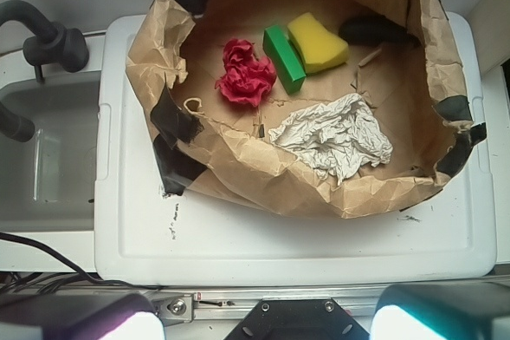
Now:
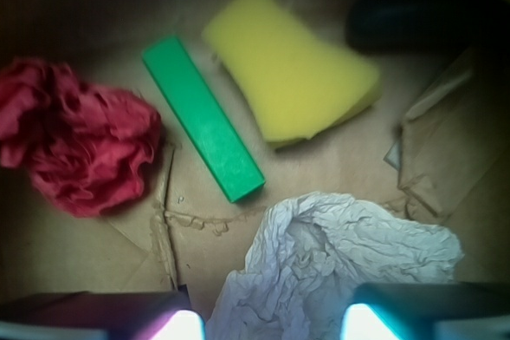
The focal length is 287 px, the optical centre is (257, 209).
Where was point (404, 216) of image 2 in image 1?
[357, 106]
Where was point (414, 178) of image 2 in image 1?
[362, 91]
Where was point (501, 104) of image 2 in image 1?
[399, 66]
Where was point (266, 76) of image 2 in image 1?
[309, 41]
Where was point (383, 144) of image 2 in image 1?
[350, 78]
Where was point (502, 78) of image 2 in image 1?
[400, 56]
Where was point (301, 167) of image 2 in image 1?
[316, 84]
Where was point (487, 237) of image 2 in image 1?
[391, 118]
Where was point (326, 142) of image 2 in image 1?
[327, 75]
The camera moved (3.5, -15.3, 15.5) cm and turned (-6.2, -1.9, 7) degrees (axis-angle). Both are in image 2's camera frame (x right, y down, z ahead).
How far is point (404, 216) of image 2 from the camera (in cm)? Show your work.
In image 1: (357, 106)
Lens distortion: small
Without the rotation = (357, 106) rotated by (6.2, 1.9, -7) degrees = (357, 55)
Disparity in y = 55 − 216 = -161 px
Pixels from centre = 55 − 209 = -154 px
Depth = (focal length × move down − pixels from centre × move ahead) ÷ disparity = (287 × (-15.3) − (-154) × 15.5) ÷ (-161) = (-4391.1 − (-2387)) ÷ (-161) = -2004.1 ÷ (-161) = 12.4 cm
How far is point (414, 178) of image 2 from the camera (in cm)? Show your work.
In image 1: (362, 91)
Lens distortion: small
Without the rotation = (362, 91) rotated by (6.2, 1.9, -7) degrees = (361, 37)
Disparity in y = 37 − 178 = -141 px
Pixels from centre = 37 − 209 = -172 px
Depth = (focal length × move down − pixels from centre × move ahead) ÷ disparity = (287 × (-15.3) − (-172) × 15.5) ÷ (-141) = (-4391.1 − (-2666)) ÷ (-141) = -1725.1 ÷ (-141) = 12.2 cm
